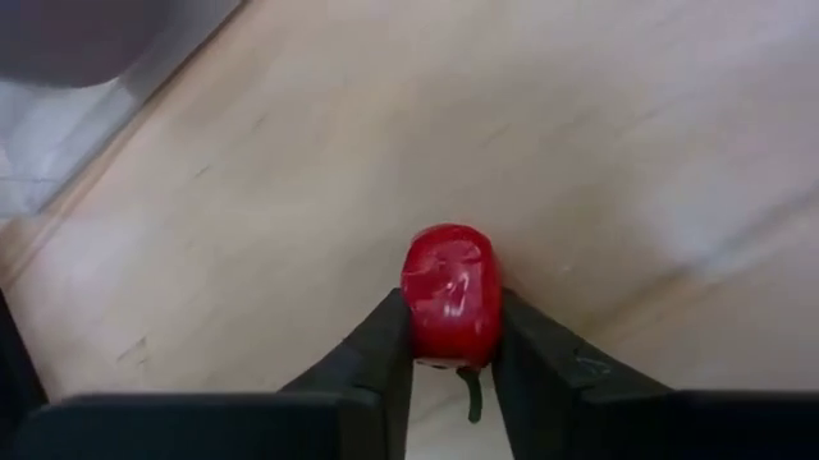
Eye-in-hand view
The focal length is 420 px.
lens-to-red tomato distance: 4 in
